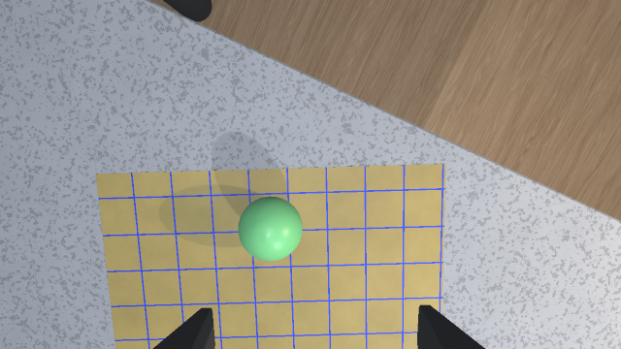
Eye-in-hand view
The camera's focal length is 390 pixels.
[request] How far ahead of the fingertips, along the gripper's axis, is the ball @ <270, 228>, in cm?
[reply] Around 22.9 centimetres
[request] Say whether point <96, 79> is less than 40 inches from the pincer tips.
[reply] Yes
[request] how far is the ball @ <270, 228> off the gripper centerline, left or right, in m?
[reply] 0.039 metres left
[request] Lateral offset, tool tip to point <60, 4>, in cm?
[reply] 24.9 centimetres left
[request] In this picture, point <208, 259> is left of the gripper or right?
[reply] Left
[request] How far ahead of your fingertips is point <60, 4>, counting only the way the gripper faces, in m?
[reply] Around 0.306 metres
